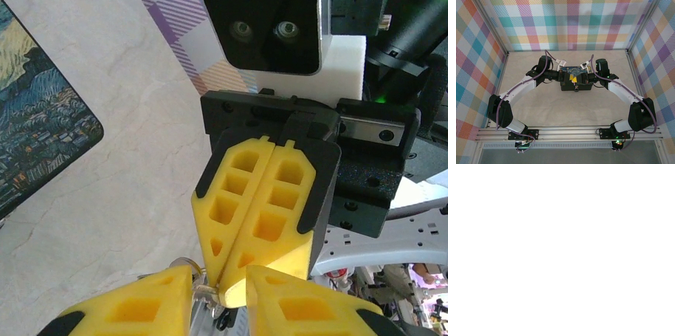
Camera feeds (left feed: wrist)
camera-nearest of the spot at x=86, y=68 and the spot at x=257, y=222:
the spot at x=257, y=222
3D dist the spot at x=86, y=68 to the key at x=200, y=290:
0.39 m
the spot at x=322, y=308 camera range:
0.07 m
